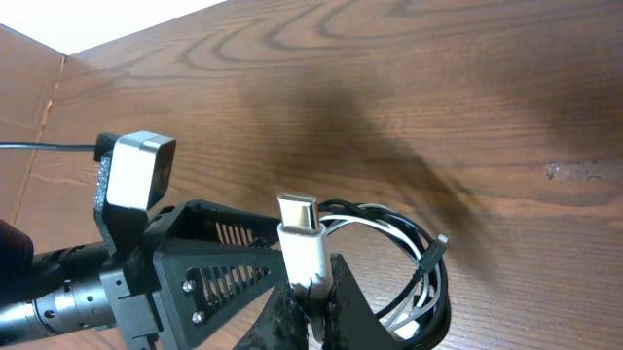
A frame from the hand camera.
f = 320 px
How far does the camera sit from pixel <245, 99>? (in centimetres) About 48 cm.
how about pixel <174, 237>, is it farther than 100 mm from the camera Yep.
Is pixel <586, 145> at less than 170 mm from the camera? Nope.
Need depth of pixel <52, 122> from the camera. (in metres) About 0.80 m.
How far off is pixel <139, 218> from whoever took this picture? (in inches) About 8 in.
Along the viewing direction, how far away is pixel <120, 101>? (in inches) About 26 in.
